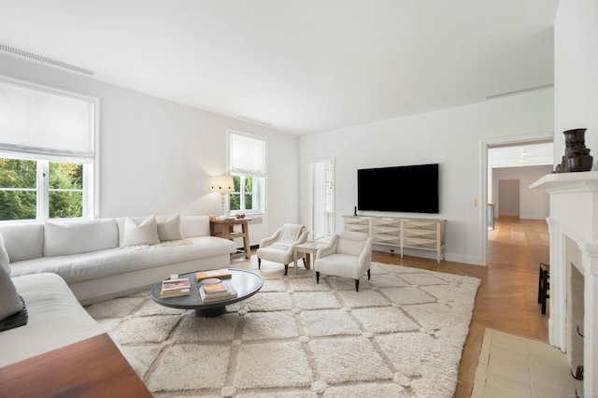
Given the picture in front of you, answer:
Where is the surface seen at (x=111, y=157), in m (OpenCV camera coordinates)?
(-2.72, -0.60, 3.83)

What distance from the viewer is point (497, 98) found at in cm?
427

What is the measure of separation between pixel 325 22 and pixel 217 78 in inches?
69.7

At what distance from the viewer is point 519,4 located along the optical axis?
2188 millimetres

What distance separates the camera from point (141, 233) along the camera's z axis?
357 centimetres

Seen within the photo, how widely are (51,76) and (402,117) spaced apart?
18.4 ft

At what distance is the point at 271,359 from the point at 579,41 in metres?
2.84

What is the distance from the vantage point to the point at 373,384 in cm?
166

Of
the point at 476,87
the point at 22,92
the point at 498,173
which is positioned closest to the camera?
the point at 22,92

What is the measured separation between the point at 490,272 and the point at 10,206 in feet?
21.6

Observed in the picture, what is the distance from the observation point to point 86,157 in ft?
11.9

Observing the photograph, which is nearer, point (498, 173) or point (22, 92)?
point (22, 92)

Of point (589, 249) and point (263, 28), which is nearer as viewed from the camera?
point (589, 249)

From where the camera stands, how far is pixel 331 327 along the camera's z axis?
7.75 ft

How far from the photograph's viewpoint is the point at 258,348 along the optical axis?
203 cm

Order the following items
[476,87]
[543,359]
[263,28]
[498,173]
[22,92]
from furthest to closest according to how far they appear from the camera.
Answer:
[498,173] > [476,87] > [22,92] > [263,28] > [543,359]

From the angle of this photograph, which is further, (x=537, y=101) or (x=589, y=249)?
(x=537, y=101)

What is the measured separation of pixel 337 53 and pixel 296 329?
9.45ft

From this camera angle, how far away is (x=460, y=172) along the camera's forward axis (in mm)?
4711

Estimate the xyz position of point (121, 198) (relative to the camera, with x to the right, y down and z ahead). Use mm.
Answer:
(-2646, -7, 3918)

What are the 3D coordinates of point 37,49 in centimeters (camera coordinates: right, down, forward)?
(-288, -165, 291)

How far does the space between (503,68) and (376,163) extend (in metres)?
2.75

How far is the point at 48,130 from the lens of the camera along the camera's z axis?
3.33 meters
